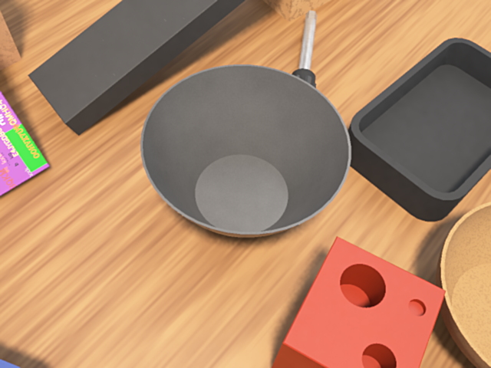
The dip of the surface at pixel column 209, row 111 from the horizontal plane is 64 degrees.
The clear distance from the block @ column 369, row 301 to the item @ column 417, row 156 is 70 millimeters.
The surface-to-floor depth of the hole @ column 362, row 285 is 27 millimeters.
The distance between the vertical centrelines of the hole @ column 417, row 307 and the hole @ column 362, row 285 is 26 millimeters.
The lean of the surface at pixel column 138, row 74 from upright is 0 degrees.
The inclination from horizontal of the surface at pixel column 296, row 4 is 90 degrees.
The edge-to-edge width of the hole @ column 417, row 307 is 8 millimeters.
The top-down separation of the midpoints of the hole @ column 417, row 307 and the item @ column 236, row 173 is 121 millimeters.
